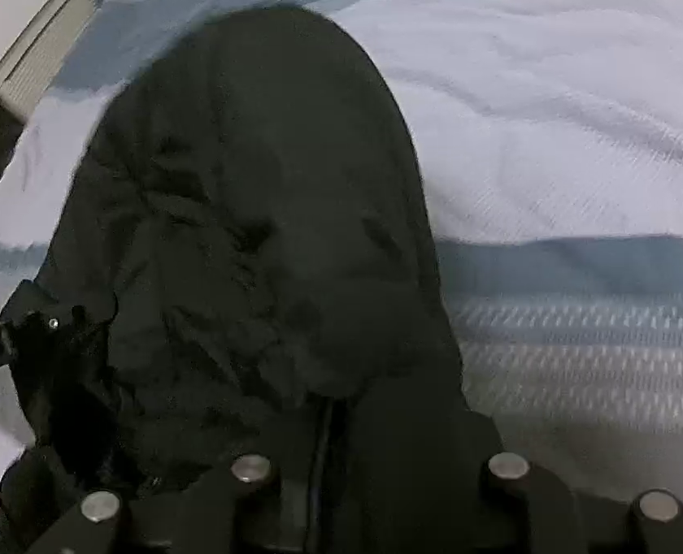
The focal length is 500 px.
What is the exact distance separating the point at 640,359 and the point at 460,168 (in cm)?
18.4

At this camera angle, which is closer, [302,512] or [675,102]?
[302,512]

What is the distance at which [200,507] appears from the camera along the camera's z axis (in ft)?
0.241

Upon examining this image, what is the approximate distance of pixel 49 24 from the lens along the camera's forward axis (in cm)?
134.7

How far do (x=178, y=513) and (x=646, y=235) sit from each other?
27.8 centimetres

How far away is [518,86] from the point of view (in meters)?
0.346

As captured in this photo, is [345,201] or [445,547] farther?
[345,201]

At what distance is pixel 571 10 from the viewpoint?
352 mm

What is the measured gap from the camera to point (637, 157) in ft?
0.895

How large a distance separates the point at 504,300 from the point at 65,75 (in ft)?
3.177

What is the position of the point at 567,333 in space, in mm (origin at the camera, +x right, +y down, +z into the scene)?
(124, 33, 256)

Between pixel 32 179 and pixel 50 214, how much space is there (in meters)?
0.160

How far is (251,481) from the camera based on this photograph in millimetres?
80

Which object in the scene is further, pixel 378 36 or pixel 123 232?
pixel 378 36

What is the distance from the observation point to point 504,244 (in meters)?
0.302

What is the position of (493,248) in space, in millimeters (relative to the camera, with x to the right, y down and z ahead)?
(96, -18, 306)

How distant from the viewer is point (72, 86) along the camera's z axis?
0.823 m
